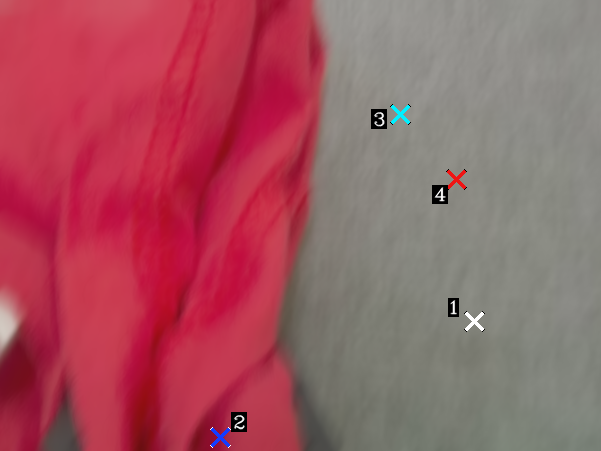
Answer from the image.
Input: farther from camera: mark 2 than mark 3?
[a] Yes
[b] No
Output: b
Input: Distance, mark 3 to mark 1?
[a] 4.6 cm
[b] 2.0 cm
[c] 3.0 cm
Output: a
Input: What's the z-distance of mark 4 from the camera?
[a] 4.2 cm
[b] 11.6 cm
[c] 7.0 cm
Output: b
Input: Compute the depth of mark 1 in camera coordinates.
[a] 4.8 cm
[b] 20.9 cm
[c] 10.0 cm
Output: c
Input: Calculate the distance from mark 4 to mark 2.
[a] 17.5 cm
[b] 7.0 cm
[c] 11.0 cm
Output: b
